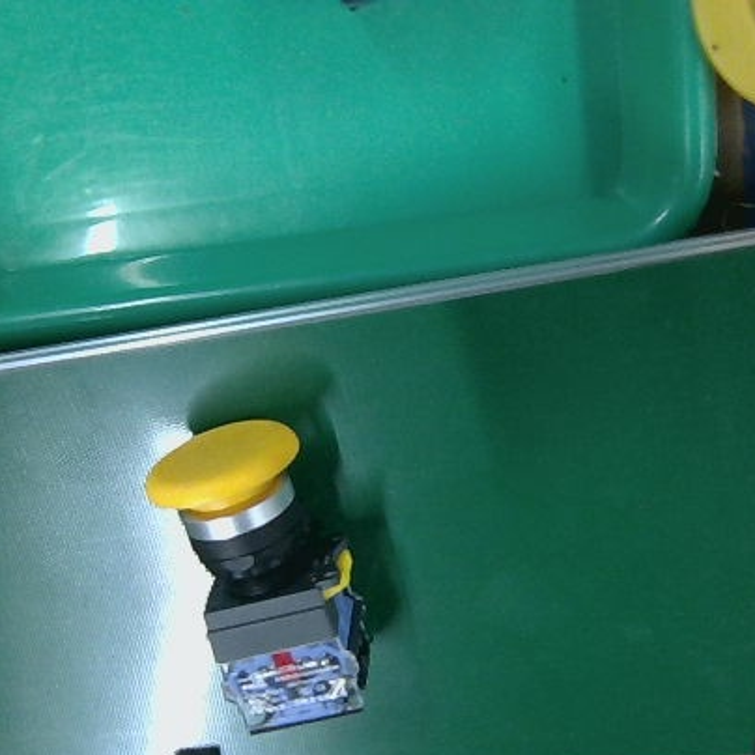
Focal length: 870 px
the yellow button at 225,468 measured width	37 millimeters
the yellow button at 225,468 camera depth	203 millimeters
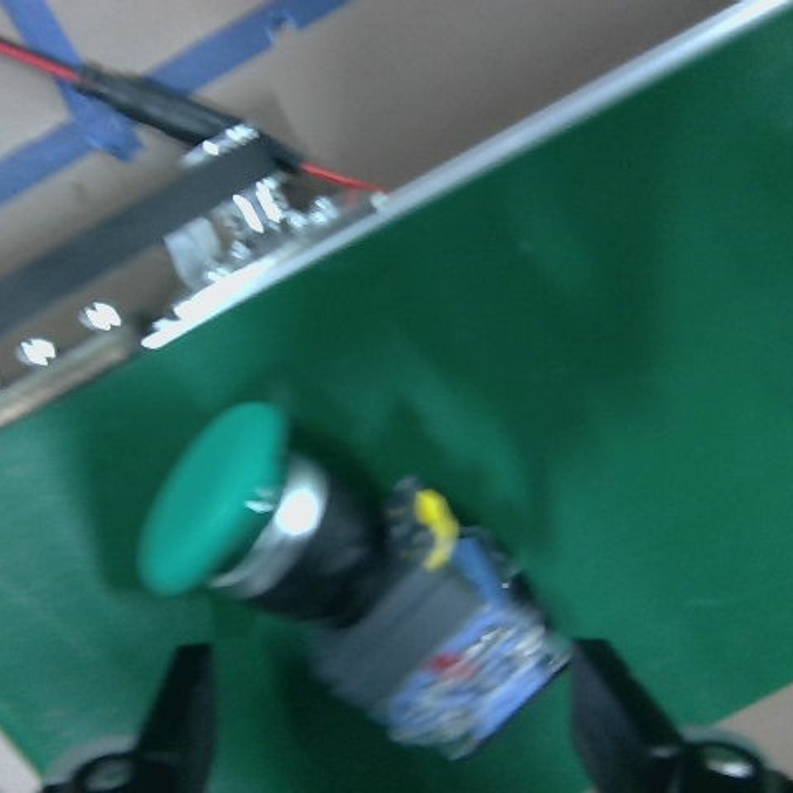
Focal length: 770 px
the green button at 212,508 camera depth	143 millimeters
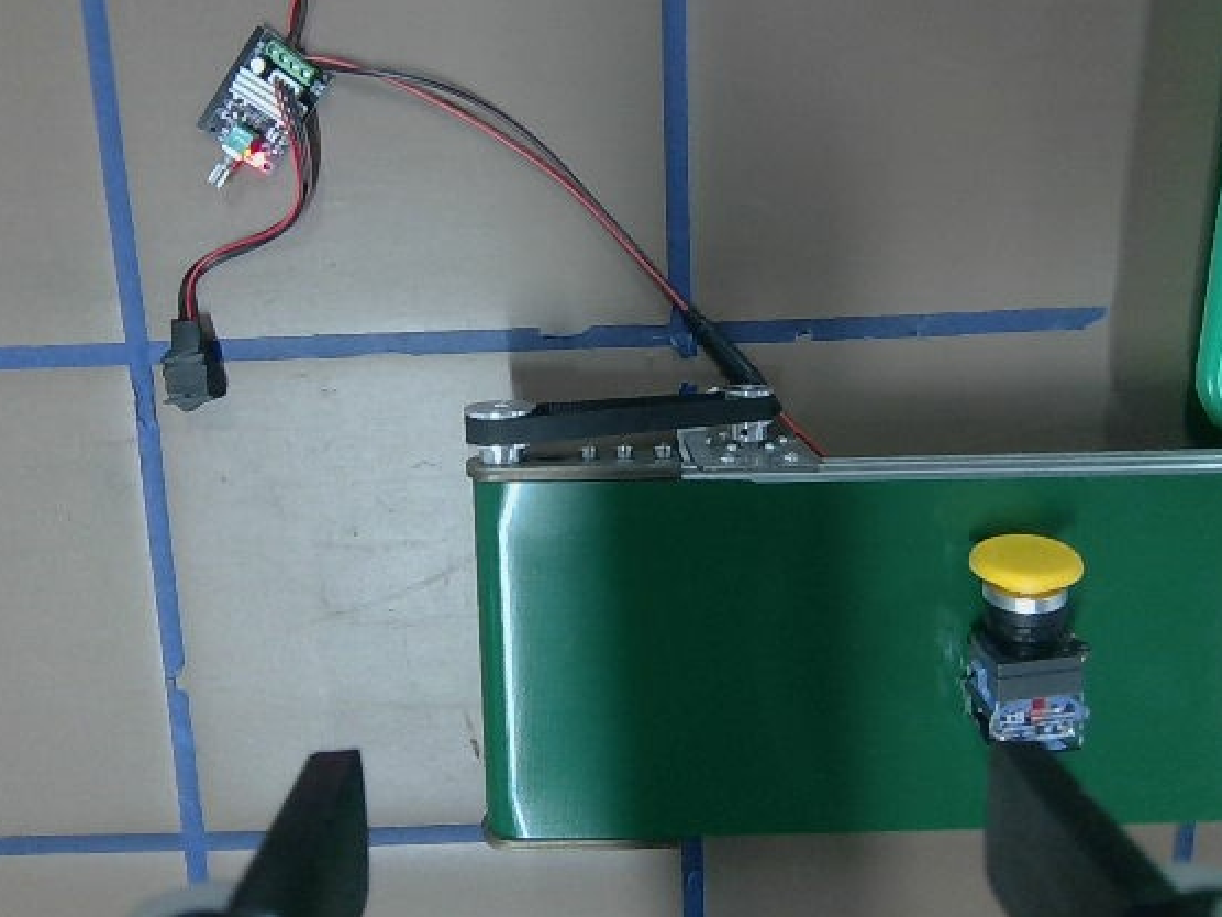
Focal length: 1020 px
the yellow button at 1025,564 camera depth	376 millimeters
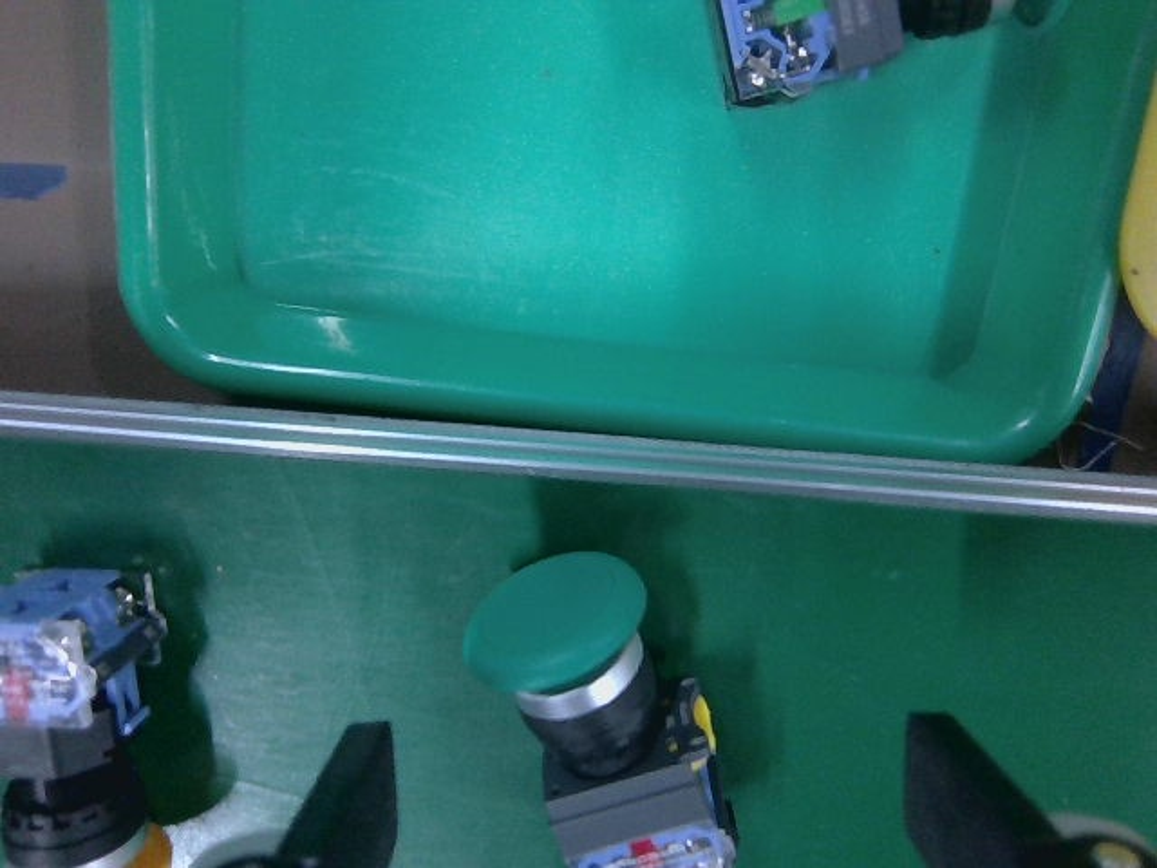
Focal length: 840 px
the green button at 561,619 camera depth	176 millimeters
